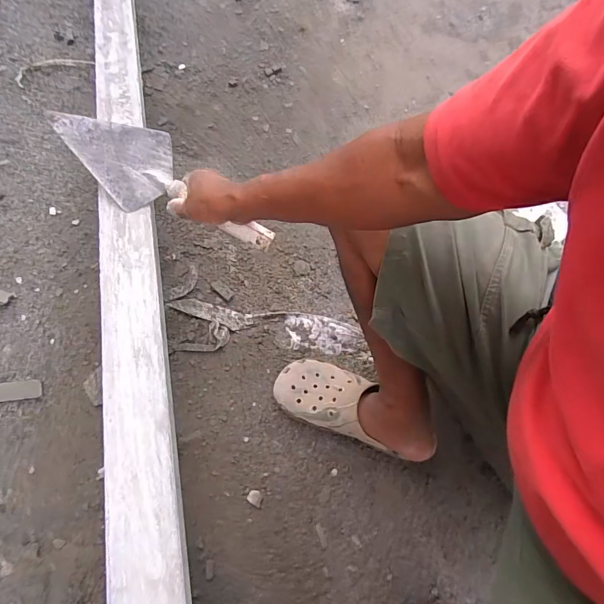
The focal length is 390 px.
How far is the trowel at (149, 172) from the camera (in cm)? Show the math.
Opposite edges: (45, 113), (273, 239)
Actual size ≈ 38.9 cm
Size in the image = √((273 - 45)² + (239 - 113)²) = 260 px
Distance = focal length × actual size / size in the image = 390 × 38.9 / 260 = 58.4 cm
